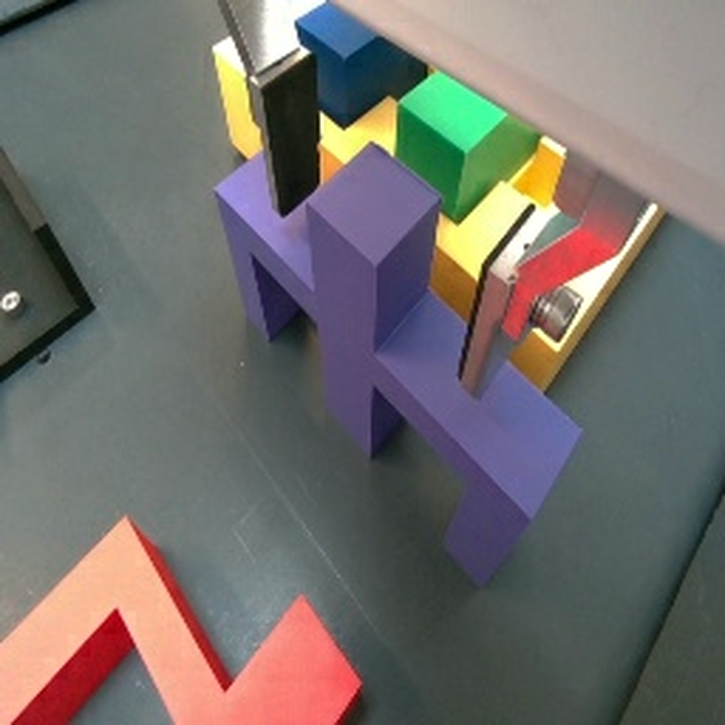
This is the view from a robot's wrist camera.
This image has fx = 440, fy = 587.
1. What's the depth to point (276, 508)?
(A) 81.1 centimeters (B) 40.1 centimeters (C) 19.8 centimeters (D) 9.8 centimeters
(C)
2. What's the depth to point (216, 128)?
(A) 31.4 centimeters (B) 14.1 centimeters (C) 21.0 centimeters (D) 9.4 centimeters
(A)
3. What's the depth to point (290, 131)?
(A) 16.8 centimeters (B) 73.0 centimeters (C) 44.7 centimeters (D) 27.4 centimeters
(A)
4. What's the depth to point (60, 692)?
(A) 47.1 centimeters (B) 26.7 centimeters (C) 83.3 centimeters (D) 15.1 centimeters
(D)
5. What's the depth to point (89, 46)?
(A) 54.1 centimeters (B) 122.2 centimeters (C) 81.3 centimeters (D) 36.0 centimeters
(D)
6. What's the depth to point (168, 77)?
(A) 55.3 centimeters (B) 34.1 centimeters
(B)
